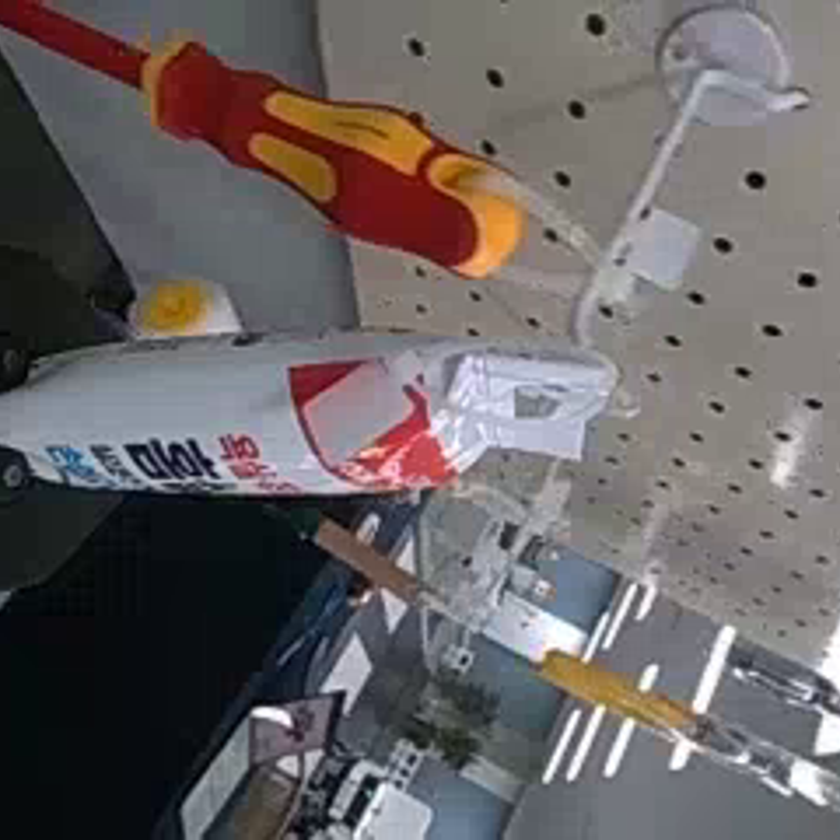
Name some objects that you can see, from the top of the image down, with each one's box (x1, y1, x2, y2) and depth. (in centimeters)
- white pegboard hook: [574, 7, 808, 416]; 19.8 cm
- yellow plastic object: [248, 133, 336, 203]; 17.7 cm
- yellow plastic object: [427, 154, 525, 280]; 17.0 cm
- yellow plastic object: [133, 280, 210, 332]; 32.2 cm
- yellow plastic object: [539, 651, 696, 735]; 44.7 cm

